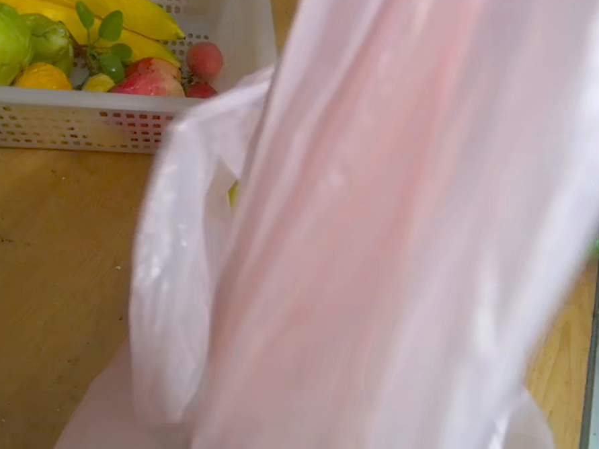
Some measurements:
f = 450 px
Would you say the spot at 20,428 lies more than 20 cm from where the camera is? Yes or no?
yes
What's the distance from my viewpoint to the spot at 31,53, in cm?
34.6
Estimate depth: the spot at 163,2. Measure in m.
0.497
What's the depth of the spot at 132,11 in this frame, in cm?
42.3
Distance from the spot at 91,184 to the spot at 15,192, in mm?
64
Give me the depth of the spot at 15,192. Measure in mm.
370
